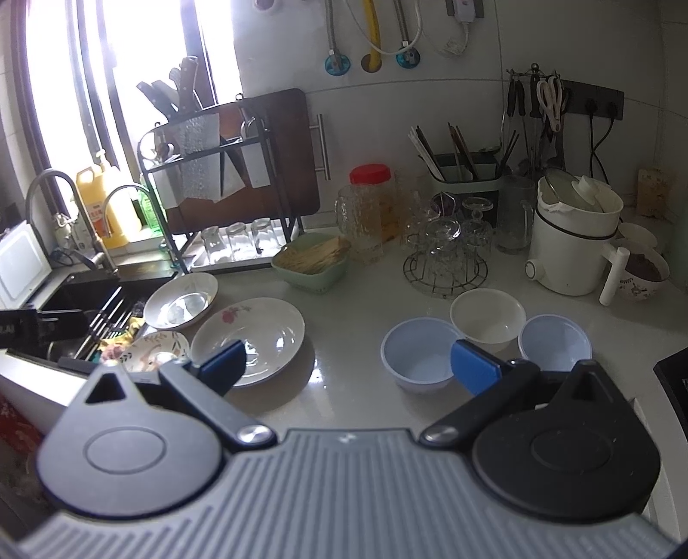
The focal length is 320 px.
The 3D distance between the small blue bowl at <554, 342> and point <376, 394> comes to twenty-nine centimetres.
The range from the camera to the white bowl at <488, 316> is forty-eight centimetres.
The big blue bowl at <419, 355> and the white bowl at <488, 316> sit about fourteen centimetres from each other.
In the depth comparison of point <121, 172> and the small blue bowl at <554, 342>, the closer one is the small blue bowl at <554, 342>.
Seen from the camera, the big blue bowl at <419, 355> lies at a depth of forty-five centimetres.
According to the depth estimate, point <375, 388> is forty-two centimetres from the camera.
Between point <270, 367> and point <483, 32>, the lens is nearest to point <270, 367>.
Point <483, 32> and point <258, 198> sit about sixty-seven centimetres from each other.
